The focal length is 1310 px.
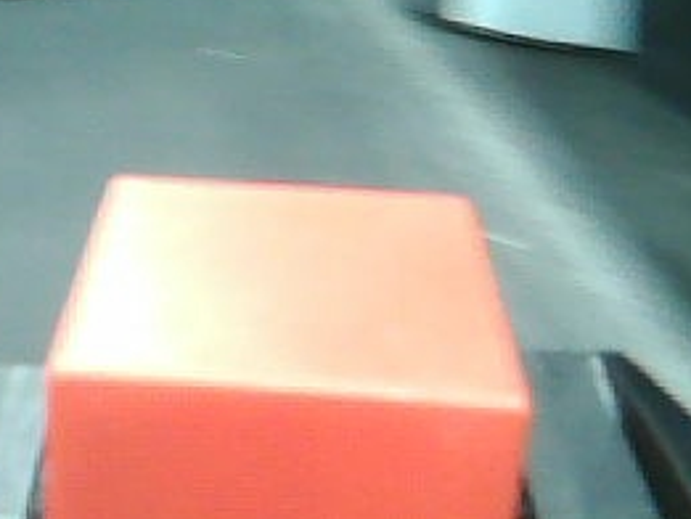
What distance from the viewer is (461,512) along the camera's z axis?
9.5cm

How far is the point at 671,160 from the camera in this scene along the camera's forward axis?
0.70 m

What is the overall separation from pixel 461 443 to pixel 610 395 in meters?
0.02

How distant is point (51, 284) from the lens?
1.853 ft

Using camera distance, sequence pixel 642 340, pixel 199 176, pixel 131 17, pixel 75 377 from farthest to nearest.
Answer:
pixel 131 17, pixel 199 176, pixel 642 340, pixel 75 377

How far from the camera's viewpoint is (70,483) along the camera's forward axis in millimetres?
92

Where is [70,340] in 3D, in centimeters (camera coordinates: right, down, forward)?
(-1.9, 0.6, 9.2)

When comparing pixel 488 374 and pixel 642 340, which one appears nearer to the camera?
pixel 488 374

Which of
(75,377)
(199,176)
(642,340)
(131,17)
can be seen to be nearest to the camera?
(75,377)

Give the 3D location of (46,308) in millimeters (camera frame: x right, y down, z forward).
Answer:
(-125, 21, 549)

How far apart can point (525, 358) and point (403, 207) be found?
0.060ft

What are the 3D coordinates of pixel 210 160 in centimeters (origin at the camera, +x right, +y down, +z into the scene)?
(-6.9, -5.1, 66.9)

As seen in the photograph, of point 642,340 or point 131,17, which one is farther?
point 131,17

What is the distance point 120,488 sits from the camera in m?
0.09

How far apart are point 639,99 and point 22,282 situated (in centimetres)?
38.3

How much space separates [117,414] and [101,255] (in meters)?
0.02

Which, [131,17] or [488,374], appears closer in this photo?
[488,374]

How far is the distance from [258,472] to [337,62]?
2.349 ft

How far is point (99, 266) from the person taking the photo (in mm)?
102

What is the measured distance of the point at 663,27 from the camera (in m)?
0.74

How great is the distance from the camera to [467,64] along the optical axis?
2.609 ft

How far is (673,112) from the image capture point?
0.75 metres
